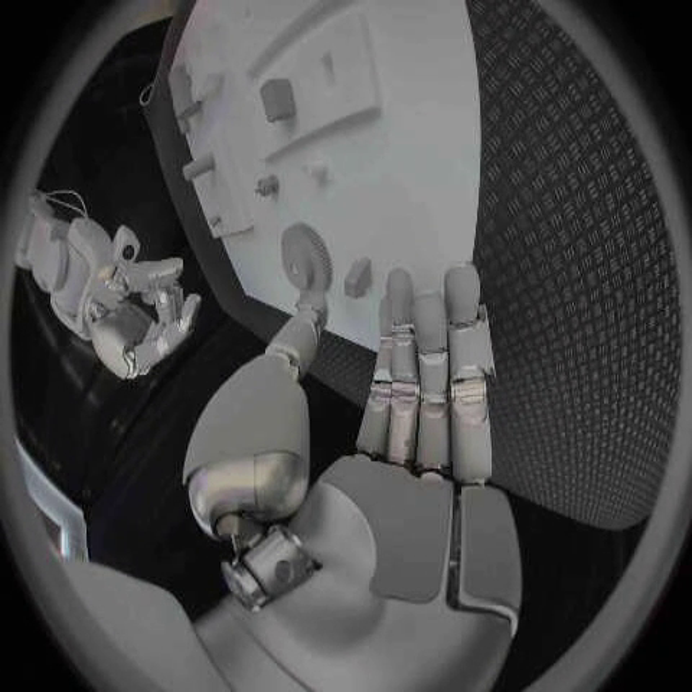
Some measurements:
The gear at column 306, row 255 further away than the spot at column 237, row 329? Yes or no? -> No.
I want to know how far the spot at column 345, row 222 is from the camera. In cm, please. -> Approx. 13.1 cm.
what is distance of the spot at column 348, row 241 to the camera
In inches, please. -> Approx. 5.5 in.
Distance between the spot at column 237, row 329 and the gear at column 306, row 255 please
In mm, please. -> Approx. 1186 mm.
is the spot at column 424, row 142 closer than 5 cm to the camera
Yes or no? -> No.
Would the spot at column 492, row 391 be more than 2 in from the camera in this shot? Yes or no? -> Yes.
